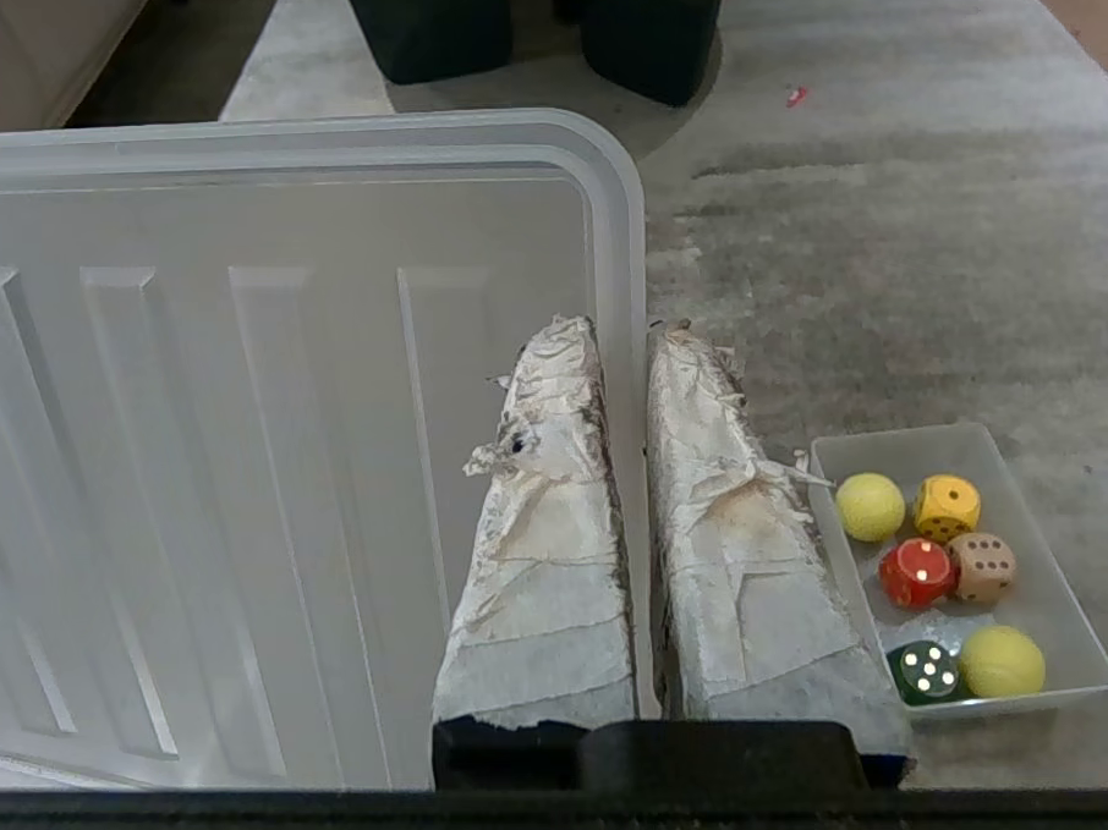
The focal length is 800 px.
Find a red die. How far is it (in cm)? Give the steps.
Pixel: (915, 570)
Edges: (885, 591), (950, 555)
Size in pixels = √((950 - 885)² + (591 - 555)²) = 74 px
Real size ≈ 6.6 cm
Distance = focal length · real size / size in pixels = 800 · 6.6 / 74 = 71.4 cm
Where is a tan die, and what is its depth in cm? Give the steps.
Pixel: (980, 566)
Edges: (979, 532), (989, 601)
Size in pixels = √((989 - 979)² + (601 - 532)²) = 70 px
Real size ≈ 6.3 cm
Distance = focal length · real size / size in pixels = 800 · 6.3 / 70 = 72.0 cm
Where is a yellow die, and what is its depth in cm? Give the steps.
Pixel: (948, 506)
Edges: (939, 541), (955, 476)
Size in pixels = √((955 - 939)² + (541 - 476)²) = 67 px
Real size ≈ 6.5 cm
Distance = focal length · real size / size in pixels = 800 · 6.5 / 67 = 77.6 cm
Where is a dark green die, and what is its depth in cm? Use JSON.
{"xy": [926, 670], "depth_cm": 66.7}
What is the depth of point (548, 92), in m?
1.38
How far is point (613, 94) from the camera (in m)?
1.36
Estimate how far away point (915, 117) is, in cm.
127.0
